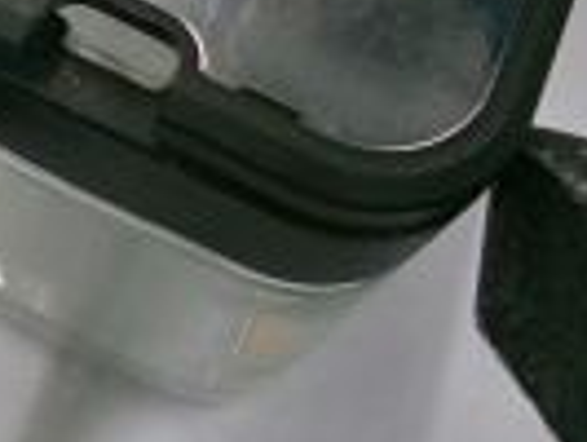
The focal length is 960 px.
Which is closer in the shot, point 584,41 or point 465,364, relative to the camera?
point 465,364

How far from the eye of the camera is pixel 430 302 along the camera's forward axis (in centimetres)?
18.0

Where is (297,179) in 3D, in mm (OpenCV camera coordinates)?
(0, -4, 92)

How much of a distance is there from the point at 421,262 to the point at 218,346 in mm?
59

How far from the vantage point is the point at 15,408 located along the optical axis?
0.154m

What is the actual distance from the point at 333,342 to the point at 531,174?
0.081 m

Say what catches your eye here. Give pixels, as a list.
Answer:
- lid band (236, 179)

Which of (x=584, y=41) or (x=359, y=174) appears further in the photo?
(x=584, y=41)

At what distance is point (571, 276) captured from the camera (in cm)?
9.2

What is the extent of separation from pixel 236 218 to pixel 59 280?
41 mm

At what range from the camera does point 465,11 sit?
10.1cm

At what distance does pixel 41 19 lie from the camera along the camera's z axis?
90 mm

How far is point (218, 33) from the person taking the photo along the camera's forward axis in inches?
3.67

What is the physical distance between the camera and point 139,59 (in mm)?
94

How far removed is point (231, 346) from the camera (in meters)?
0.135

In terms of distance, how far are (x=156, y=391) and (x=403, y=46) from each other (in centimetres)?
8.6

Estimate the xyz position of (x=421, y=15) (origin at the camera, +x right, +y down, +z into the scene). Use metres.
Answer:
(0.013, -0.021, 0.100)

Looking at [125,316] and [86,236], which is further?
[125,316]
